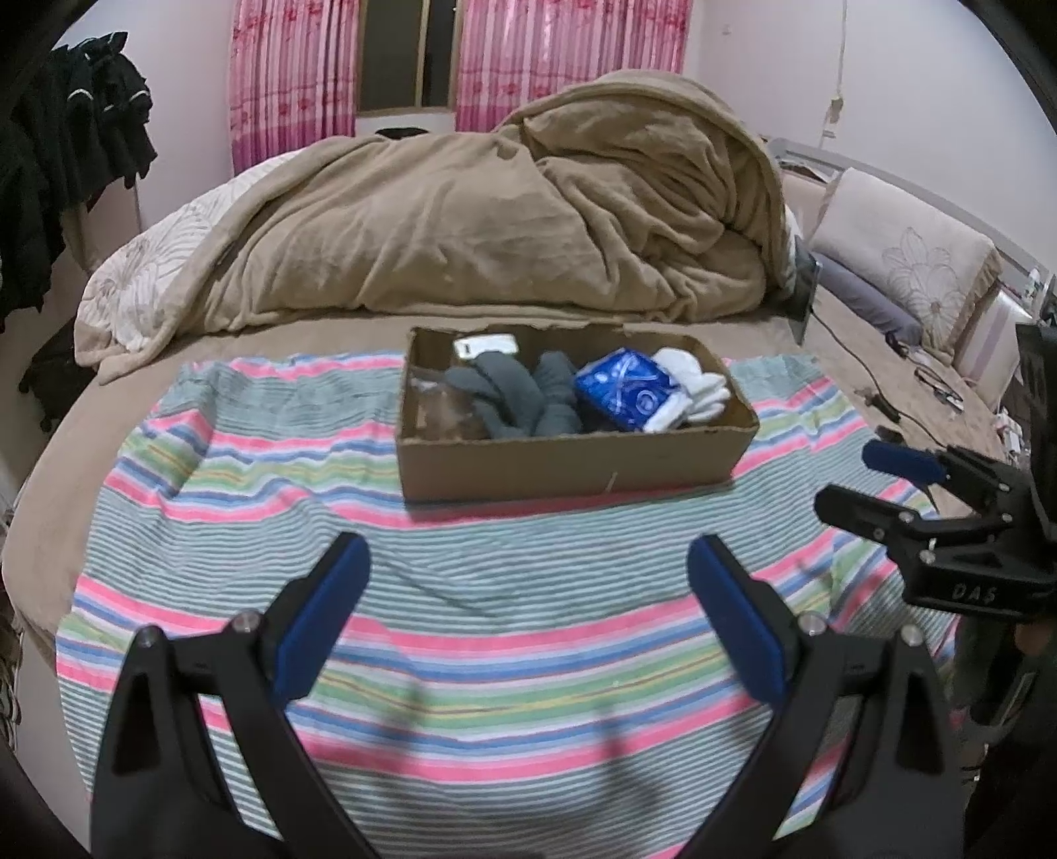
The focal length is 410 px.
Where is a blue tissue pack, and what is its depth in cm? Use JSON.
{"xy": [625, 390], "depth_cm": 27.4}
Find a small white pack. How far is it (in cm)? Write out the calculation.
Location: (486, 345)
Opposite edges: (454, 350), (516, 341)
Apparent size = √((516 - 454)² + (350 - 341)²) = 63 px
Actual size ≈ 4.7 cm
Depth = focal length × actual size / apparent size = 410 × 4.7 / 63 = 30.6 cm
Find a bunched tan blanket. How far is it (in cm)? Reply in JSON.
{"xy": [529, 219], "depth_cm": 48.2}
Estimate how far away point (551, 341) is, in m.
0.331
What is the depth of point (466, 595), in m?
0.220
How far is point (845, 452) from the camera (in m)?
0.345
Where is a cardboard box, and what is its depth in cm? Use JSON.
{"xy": [569, 456], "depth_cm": 24.8}
